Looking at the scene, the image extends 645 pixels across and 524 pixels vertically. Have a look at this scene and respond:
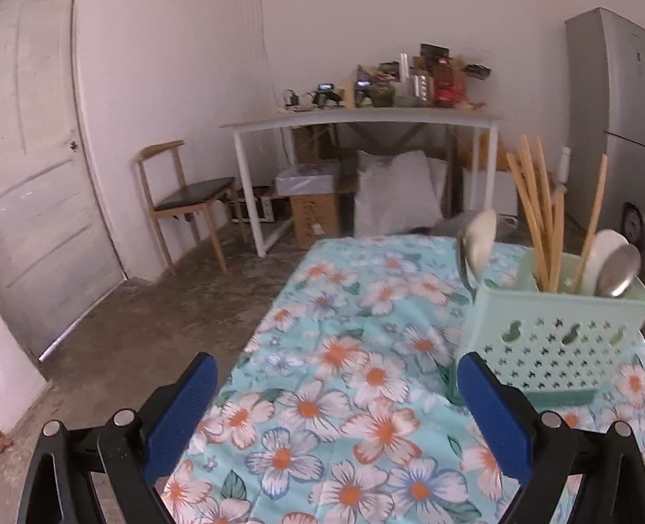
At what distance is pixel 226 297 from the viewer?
4.292 feet

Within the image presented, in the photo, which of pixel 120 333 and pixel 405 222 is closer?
pixel 120 333

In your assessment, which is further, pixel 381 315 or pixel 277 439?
pixel 381 315

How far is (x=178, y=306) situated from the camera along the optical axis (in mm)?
1287

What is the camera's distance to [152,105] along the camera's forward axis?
1307mm

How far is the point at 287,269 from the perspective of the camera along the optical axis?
1456mm

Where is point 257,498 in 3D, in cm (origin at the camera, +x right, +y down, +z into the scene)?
(-5.5, 18.9, 18.0)

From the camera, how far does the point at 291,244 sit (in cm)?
168.4

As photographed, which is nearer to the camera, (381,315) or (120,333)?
(381,315)

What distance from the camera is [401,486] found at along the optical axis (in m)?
0.179

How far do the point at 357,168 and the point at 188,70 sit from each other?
125.5 cm

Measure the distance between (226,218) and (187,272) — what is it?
2.013 feet

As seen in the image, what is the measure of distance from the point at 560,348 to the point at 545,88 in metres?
2.213

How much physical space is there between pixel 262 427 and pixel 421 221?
1.503 metres

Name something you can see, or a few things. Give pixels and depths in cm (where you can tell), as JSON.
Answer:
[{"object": "wooden chair", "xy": [179, 196], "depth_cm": 145.6}, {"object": "white desk", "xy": [363, 119], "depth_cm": 105.9}, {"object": "door", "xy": [19, 167]}]

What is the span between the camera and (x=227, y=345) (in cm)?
104.8

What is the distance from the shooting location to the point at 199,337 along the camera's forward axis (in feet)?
3.576

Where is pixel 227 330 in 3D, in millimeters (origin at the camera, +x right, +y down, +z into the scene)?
(-381, 268, 1120)
